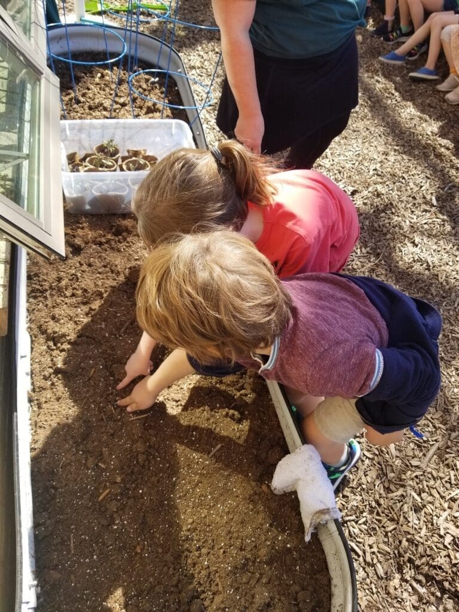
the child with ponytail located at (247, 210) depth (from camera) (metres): 1.26
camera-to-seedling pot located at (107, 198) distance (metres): 1.75
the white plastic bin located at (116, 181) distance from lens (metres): 1.72
